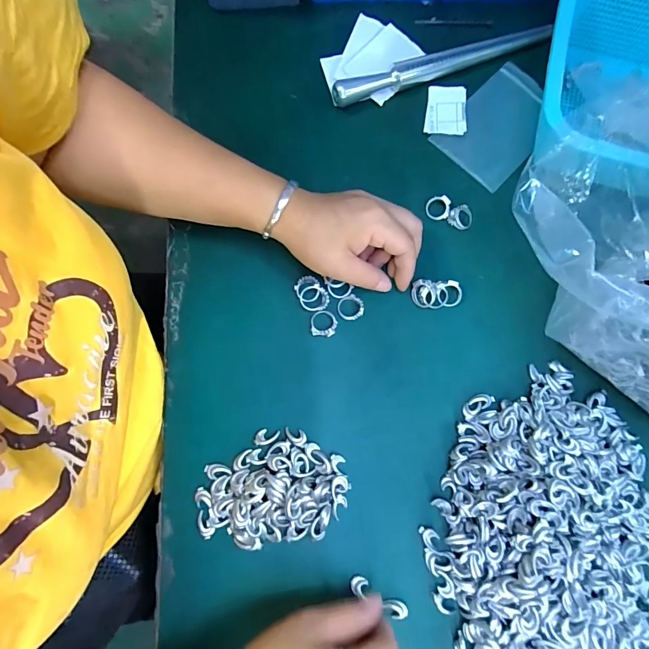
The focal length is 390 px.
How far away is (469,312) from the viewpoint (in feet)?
1.13

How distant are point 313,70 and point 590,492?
0.44 meters

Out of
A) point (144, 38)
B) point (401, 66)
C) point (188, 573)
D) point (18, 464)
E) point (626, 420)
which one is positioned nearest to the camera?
point (18, 464)

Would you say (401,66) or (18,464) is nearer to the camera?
(18,464)

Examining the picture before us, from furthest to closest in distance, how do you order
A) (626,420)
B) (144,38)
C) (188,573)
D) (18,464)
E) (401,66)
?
(144,38) > (401,66) > (626,420) > (188,573) > (18,464)

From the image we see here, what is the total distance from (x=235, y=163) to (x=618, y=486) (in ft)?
1.26

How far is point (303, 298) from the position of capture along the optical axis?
0.34 meters

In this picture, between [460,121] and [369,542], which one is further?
[460,121]

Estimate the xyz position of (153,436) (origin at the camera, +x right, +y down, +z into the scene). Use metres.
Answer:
(-0.132, 0.086, 0.304)

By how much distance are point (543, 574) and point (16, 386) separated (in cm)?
34.3

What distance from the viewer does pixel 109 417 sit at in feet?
0.76

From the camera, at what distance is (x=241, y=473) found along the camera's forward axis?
0.31 m

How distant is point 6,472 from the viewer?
0.552 feet

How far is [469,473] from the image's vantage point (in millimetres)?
309

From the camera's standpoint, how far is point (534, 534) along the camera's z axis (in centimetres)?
27.6

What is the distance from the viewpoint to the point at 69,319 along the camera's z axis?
20.4 centimetres

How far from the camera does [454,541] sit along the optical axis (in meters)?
0.29

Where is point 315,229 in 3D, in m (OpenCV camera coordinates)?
(-0.007, -0.071, 0.296)

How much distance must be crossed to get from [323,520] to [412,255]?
21.7 centimetres

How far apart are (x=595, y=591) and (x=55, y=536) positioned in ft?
1.13

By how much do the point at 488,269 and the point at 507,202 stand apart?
6.8 cm

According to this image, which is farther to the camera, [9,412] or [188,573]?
[188,573]

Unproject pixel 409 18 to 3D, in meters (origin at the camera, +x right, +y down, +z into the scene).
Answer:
(0.087, -0.313, 0.401)
